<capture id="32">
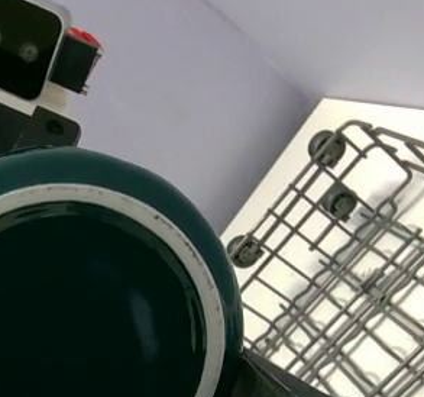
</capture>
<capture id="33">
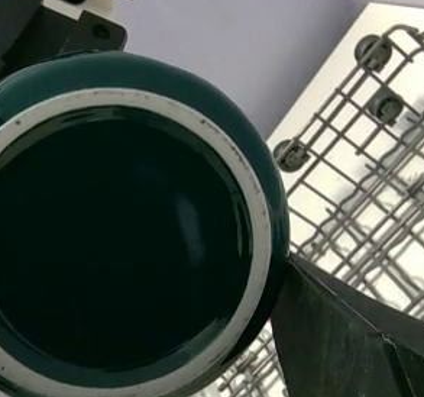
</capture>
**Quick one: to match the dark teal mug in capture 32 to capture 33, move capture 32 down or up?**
up

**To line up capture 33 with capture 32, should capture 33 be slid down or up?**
down

